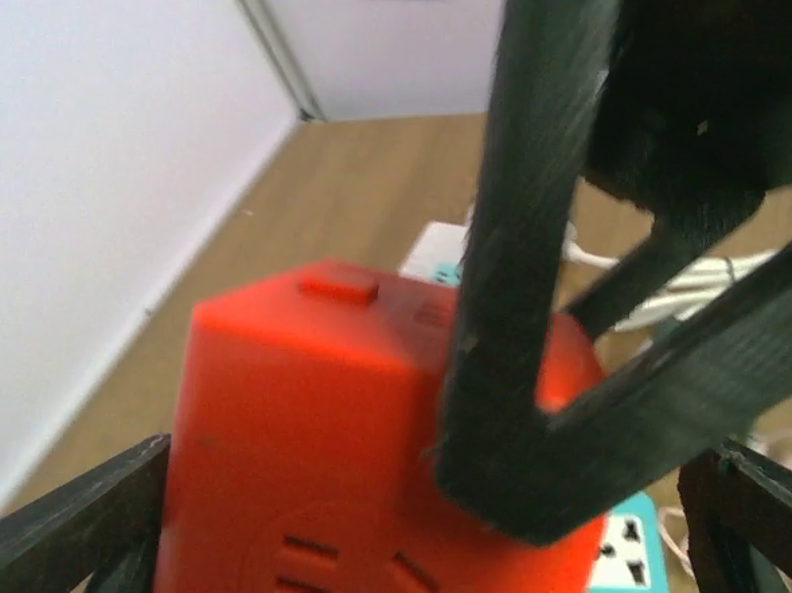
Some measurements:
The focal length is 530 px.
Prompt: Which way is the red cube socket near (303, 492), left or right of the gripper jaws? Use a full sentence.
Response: To bring the tool in line with the red cube socket near (303, 492), nudge it left.

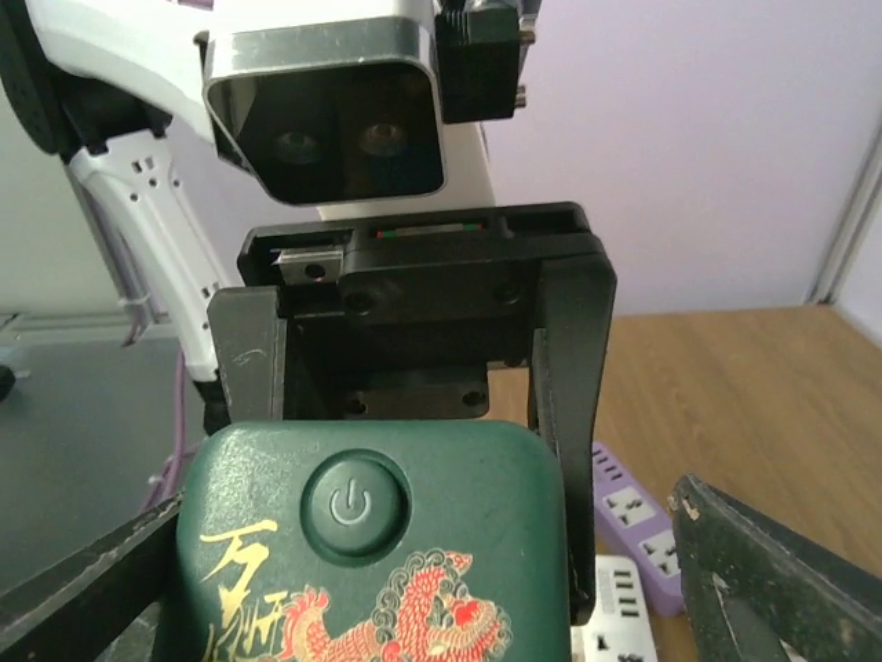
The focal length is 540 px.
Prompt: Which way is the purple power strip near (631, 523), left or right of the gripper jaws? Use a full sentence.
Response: To bring the tool in line with the purple power strip near (631, 523), nudge it right.

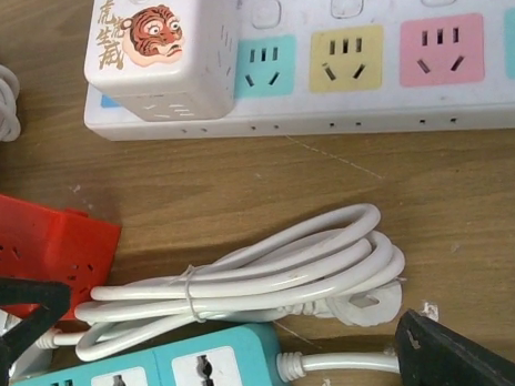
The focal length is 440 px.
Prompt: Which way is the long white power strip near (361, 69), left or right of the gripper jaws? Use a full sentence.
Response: To bring the tool in line with the long white power strip near (361, 69), nudge it right.

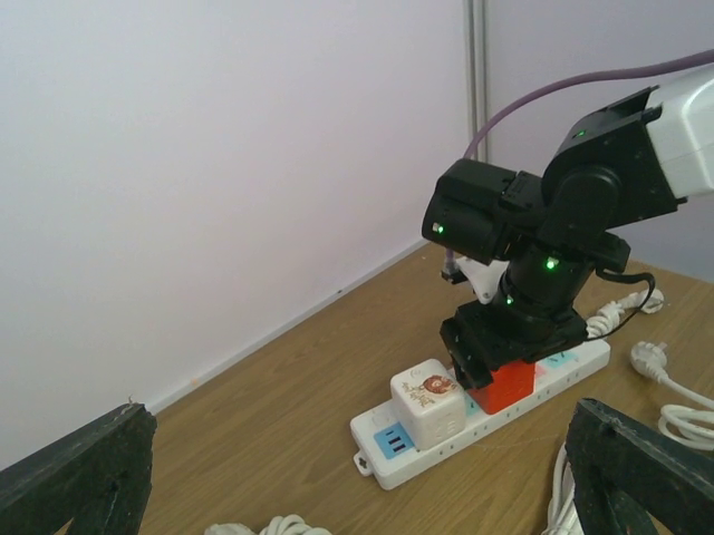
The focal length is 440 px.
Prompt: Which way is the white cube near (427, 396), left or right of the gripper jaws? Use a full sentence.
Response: To bring the tool in line with the white cube near (427, 396), nudge it right.

